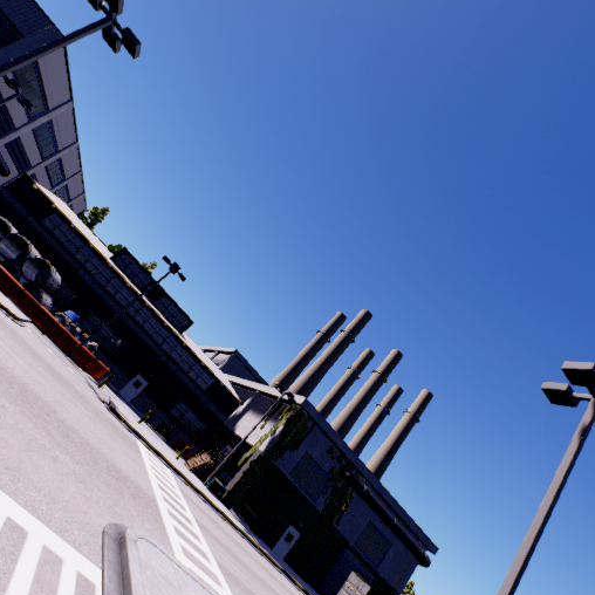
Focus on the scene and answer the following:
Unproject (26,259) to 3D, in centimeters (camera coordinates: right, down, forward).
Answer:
(-1982, -272, 2631)

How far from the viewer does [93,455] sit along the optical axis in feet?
38.2

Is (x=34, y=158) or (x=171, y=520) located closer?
(x=171, y=520)

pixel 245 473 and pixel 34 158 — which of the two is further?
pixel 34 158

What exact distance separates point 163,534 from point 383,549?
3308 cm

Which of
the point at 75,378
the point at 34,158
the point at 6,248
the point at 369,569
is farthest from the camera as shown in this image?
the point at 34,158

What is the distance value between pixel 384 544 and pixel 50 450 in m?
37.0

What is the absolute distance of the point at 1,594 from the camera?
13.2ft

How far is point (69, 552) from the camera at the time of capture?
19.4ft

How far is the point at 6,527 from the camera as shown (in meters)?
5.07

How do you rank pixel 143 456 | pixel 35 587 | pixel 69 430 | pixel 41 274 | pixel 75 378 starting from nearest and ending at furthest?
pixel 35 587
pixel 69 430
pixel 143 456
pixel 75 378
pixel 41 274

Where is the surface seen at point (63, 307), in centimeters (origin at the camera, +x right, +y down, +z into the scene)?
(-2148, 98, 3311)

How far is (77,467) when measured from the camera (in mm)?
9499

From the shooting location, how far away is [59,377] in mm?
17681

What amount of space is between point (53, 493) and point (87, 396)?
14.6 m

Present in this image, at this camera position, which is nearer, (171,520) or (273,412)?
(171,520)

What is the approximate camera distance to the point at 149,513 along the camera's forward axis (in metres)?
11.4

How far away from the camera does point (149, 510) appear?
11.8m

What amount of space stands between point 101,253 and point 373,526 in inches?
1454

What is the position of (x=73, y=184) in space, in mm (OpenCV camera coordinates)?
(-30674, -15243, 49847)

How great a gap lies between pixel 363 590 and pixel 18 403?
27.9 m

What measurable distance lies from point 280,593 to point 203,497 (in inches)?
300

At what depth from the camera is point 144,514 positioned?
35.9ft
